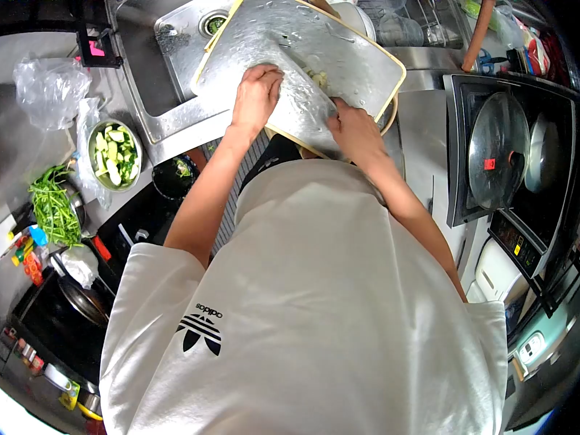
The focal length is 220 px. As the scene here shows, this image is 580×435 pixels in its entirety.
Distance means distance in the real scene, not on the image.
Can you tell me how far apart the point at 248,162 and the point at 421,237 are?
1.581 ft

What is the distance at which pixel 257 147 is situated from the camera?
0.589 meters

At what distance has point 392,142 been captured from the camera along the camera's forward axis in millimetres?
1238

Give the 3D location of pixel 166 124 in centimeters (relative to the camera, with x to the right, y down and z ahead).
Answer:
(-27.7, -21.6, 42.3)

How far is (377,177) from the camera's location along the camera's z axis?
304 mm

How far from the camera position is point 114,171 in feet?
1.344

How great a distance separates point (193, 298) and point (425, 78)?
0.612 meters

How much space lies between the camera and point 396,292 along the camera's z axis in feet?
0.582

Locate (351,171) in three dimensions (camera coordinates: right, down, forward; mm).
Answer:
(102, -75, 354)

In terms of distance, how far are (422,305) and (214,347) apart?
185 millimetres

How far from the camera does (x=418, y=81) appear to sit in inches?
15.19

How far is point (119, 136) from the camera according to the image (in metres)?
0.392

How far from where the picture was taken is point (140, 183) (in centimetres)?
92.5

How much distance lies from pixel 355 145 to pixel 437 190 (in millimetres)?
908

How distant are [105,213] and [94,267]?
0.763ft

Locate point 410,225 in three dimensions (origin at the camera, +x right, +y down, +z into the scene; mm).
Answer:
(173, 11, 288)

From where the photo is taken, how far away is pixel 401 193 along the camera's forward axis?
295mm
